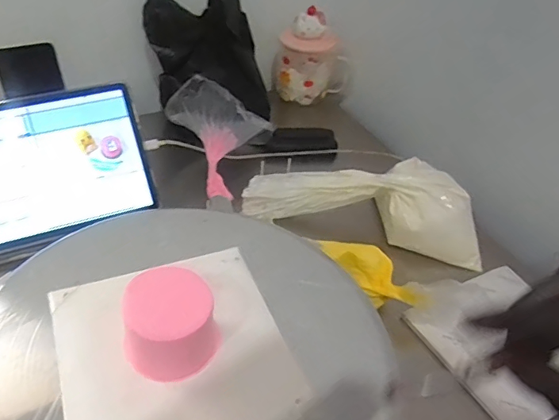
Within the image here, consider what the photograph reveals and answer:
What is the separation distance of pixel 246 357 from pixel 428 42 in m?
0.473

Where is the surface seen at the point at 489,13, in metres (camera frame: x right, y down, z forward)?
(0.198, -0.187, 0.498)

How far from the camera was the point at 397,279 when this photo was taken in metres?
0.598

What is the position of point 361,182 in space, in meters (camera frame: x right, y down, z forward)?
(0.095, -0.032, 0.586)

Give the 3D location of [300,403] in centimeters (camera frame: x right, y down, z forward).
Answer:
(1.3, 11.8, 28.5)

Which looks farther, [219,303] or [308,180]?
[308,180]

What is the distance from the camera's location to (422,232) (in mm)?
572

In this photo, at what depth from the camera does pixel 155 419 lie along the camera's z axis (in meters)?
0.265

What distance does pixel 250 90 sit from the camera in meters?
0.681

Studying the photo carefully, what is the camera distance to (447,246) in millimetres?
575

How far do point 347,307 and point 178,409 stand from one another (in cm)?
14.7

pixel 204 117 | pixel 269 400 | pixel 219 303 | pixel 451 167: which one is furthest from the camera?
pixel 451 167

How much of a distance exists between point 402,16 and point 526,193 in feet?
0.882

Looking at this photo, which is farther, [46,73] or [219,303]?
[46,73]

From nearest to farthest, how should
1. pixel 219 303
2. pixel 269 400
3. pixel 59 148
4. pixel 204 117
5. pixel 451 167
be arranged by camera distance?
1. pixel 269 400
2. pixel 219 303
3. pixel 59 148
4. pixel 204 117
5. pixel 451 167

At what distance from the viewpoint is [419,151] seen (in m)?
0.786

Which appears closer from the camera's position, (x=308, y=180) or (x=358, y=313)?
(x=358, y=313)

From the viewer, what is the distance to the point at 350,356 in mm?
322

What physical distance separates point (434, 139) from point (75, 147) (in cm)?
50.1

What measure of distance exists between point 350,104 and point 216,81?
0.283 metres

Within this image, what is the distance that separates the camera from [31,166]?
1.734 ft

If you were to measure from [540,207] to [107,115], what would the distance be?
548mm

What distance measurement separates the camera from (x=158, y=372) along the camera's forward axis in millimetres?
286
